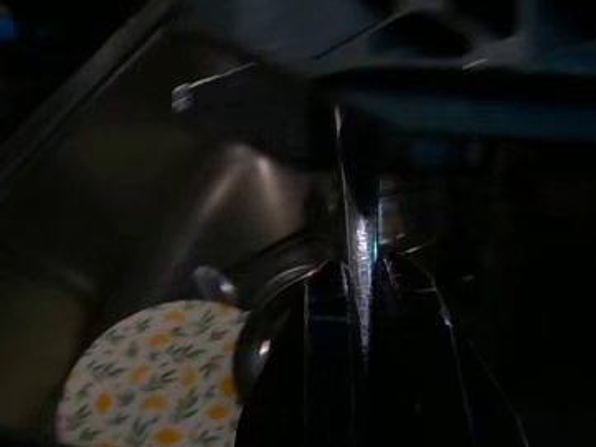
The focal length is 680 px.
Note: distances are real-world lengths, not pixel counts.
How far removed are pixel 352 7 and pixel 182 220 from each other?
60.7 centimetres

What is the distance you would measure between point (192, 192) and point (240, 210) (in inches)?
2.08

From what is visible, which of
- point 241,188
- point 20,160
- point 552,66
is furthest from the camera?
point 241,188

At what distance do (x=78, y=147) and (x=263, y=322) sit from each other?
223 mm

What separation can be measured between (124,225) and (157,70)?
154 mm

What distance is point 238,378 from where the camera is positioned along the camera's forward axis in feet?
1.56

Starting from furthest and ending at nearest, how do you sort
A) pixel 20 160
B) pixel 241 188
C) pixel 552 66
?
pixel 241 188 > pixel 20 160 > pixel 552 66

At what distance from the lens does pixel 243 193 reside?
70.7cm

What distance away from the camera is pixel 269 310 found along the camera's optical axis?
0.51m

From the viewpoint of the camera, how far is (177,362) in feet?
1.82

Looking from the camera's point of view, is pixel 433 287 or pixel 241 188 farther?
pixel 241 188

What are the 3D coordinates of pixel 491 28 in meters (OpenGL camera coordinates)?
(0.023, 0.023, -0.079)

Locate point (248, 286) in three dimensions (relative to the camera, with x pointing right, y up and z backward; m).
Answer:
(-0.045, -0.057, -0.621)

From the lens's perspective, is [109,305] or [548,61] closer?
[548,61]

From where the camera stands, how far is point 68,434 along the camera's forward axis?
0.51 meters

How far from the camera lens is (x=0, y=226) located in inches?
19.63

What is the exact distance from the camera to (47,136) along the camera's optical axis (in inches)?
21.49

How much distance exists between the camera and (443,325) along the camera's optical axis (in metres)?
0.08

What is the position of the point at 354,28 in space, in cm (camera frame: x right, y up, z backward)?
(0.7, 2.4, -8.0)

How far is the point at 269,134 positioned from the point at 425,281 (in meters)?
0.03

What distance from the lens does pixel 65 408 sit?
52.9 centimetres

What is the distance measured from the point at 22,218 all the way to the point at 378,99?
49.2 centimetres

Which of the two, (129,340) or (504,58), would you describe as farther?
(129,340)
